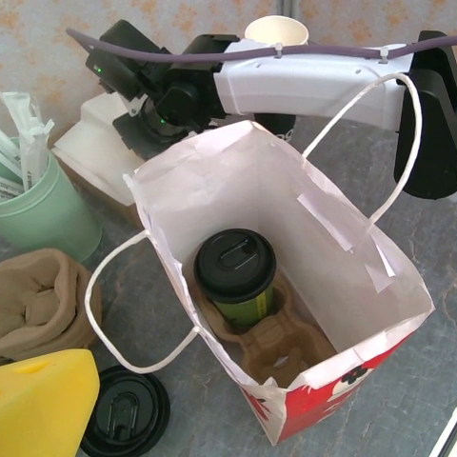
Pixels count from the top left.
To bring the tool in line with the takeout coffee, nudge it left.
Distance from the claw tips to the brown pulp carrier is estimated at 0.361 metres.
